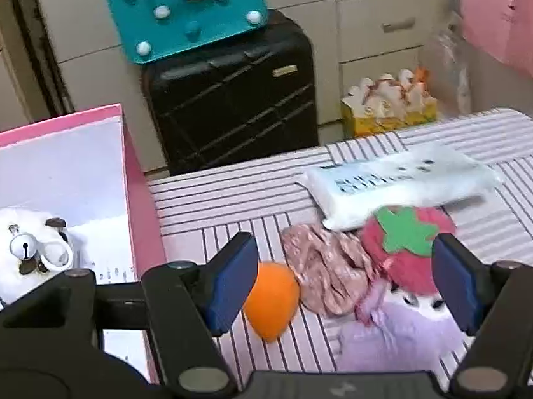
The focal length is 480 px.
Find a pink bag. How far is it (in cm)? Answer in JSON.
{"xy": [521, 7], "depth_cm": 91.3}
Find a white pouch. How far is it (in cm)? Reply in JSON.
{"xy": [397, 182], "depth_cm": 35.7}
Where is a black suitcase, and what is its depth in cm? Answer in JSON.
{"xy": [232, 96], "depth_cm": 94.3}
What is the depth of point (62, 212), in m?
0.35
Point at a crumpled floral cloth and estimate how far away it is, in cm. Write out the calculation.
Pixel: (331, 267)
Opposite edges: (299, 285), (363, 245)
Size in pixels = sqrt((363 - 299)**2 + (285 - 245)**2) = 75 px
Actual size ~ 5.0 cm
Depth = focal length * actual size / size in pixels = 480 * 5.0 / 75 = 32.0 cm
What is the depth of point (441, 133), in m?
0.48
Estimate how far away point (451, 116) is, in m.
1.33
